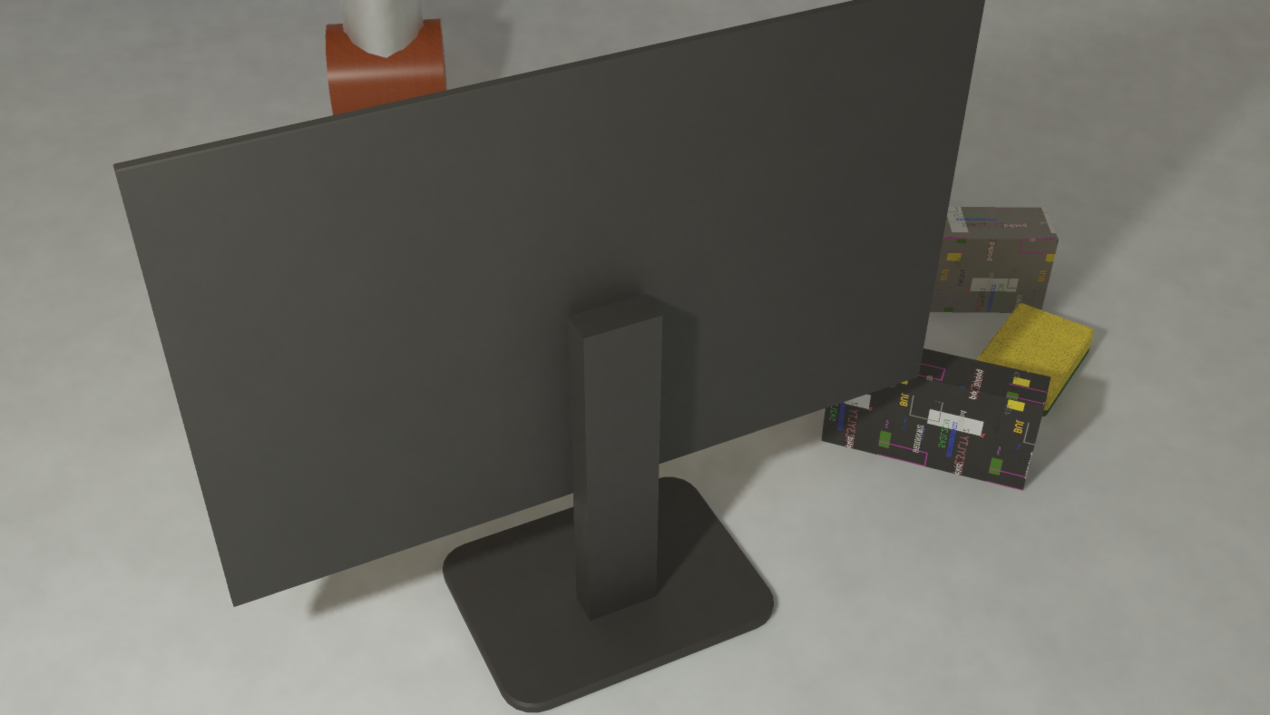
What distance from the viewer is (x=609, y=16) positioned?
72.17 inches

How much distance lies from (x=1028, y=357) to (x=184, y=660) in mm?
756

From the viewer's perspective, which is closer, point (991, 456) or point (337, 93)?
point (991, 456)

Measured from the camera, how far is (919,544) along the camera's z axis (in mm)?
1111

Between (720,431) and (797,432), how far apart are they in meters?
0.211

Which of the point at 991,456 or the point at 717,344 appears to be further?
the point at 991,456

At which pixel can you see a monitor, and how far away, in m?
(554, 317), 0.879 m

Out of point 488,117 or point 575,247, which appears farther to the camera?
point 575,247

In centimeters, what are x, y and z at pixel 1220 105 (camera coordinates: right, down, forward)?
(69.9, -30.0, 166.0)

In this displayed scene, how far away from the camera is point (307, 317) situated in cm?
79.5

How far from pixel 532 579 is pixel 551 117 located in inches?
16.34

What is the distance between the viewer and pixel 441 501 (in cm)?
93.1

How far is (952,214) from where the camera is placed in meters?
1.320

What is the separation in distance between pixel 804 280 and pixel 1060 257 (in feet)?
1.826

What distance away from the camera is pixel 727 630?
3.381ft

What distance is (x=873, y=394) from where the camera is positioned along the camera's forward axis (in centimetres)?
115.1

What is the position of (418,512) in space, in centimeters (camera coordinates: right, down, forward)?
(-14.4, 10.3, 92.7)

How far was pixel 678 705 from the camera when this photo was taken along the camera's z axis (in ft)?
3.250
